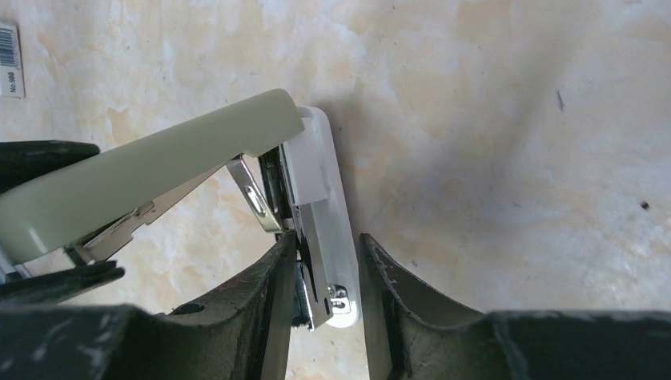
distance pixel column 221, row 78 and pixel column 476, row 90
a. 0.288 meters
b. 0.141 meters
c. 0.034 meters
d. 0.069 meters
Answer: b.
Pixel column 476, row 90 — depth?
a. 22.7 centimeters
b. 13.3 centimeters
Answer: b.
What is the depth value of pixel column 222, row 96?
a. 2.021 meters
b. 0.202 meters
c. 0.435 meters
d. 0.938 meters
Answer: b.
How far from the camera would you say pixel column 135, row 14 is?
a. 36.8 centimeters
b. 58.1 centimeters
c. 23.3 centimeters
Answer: c.
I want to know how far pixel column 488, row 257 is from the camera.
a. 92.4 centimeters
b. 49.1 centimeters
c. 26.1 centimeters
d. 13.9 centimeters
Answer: d.
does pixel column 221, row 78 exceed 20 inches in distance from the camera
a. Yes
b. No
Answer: b.
